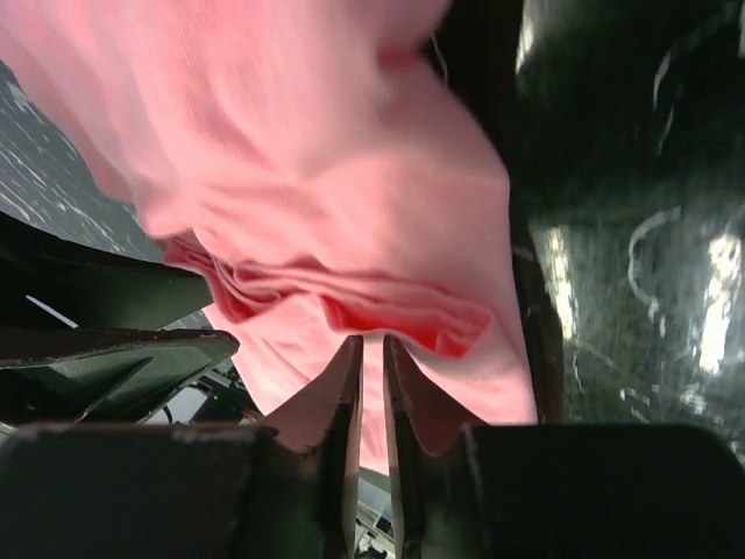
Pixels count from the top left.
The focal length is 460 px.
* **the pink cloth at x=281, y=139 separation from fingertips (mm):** 76
